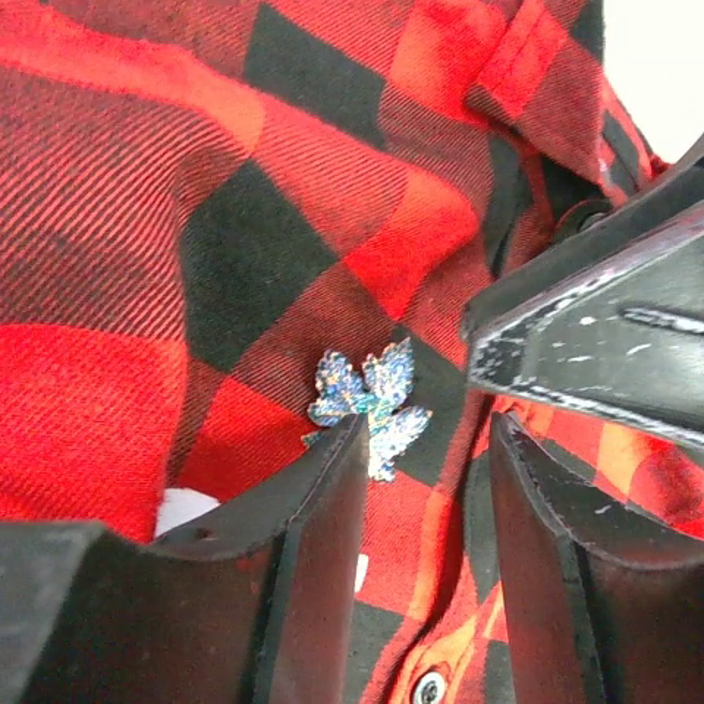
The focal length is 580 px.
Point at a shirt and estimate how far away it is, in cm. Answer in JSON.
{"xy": [207, 194], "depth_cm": 9.9}
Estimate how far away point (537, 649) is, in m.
0.08
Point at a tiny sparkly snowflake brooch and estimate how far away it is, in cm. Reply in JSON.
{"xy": [377, 395], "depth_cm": 15.8}
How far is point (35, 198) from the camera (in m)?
0.08
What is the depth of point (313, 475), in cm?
9.9
